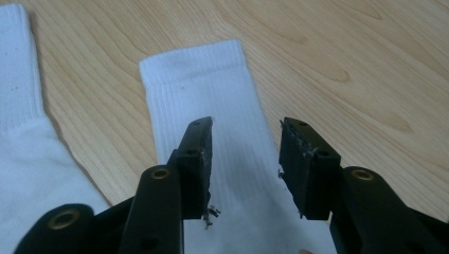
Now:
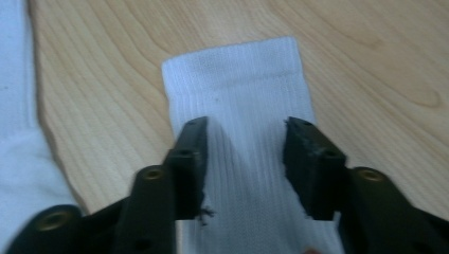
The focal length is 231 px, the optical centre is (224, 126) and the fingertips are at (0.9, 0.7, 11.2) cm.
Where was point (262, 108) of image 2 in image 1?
[217, 93]
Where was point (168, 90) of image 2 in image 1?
[145, 81]
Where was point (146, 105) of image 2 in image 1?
[132, 94]
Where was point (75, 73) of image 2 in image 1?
[73, 74]
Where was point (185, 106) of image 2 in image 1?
[158, 93]
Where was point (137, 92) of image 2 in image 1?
[124, 85]
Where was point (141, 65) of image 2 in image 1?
[126, 65]
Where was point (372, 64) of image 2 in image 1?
[300, 54]
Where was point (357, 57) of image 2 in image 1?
[289, 50]
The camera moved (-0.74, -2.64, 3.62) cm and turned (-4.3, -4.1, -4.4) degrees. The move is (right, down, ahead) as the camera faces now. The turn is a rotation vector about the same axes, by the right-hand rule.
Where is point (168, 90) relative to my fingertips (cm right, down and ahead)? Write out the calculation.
Same point in image 1: (145, 81)
Lens distortion: small
Corrected for the turn = (145, 81) rotated by (4.3, 4.1, 4.4) degrees = (166, 59)
Shift in y = 59 - 90 = -31 px
Pixels from centre = 59 - 126 = -67 px
Depth = (focal length × move down - pixels from centre × move ahead) / shift = (231 × (-2.64) - (-67) × 3.62) / (-31) = (-609.84 - (-242.54)) / (-31) = -367.3 / (-31) = 11.8 cm
Right of the camera = (x - centre x) × depth / focal length = (168 - 224) × 11.8 / 231 = -2.9 cm
Down from the camera = (y - centre y) × depth / focal length = (90 - 126) × 11.8 / 231 = -1.8 cm
Offset = (right, down, depth) - fingertips = (-2.9, -1.8, 11.8) - (0.9, 0.7, 11.2) = (-3.8, -2.5, 0.6) cm
Between the fingers? no
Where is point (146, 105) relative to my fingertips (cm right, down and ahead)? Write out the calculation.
Same point in image 1: (132, 94)
Lens distortion: small
Corrected for the turn = (132, 94) rotated by (4.3, 4.1, 4.4) degrees = (153, 71)
Shift in y = 71 - 105 = -34 px
Pixels from centre = 71 - 126 = -55 px
Depth = (focal length × move down - pixels from centre × move ahead) / shift = (231 × (-2.64) - (-55) × 3.62) / (-34) = (-609.84 - (-199.1)) / (-34) = -410.74 / (-34) = 12.1 cm
Right of the camera = (x - centre x) × depth / focal length = (146 - 224) × 12.1 / 231 = -4.1 cm
Down from the camera = (y - centre y) × depth / focal length = (105 - 126) × 12.1 / 231 = -1.1 cm
Offset = (right, down, depth) - fingertips = (-4.1, -1.1, 12.1) - (0.9, 0.7, 11.2) = (-5.0, -1.8, 0.9) cm
Between the fingers? maybe
